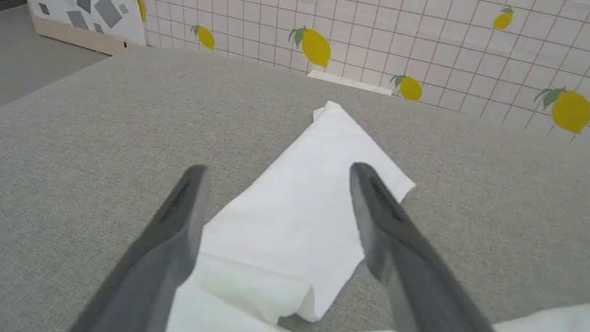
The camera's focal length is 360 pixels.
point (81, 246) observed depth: 0.21 meters
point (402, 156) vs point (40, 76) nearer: point (402, 156)
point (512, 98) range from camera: 0.81 meters
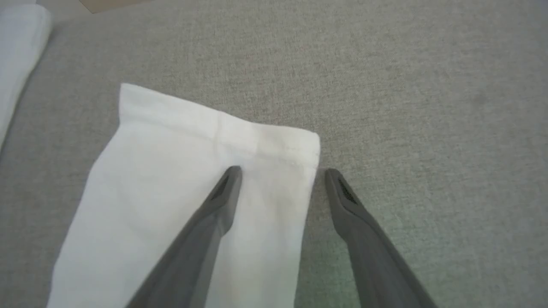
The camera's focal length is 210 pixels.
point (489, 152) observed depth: 0.11 meters
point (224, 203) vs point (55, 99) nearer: point (224, 203)
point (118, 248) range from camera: 0.10 meters
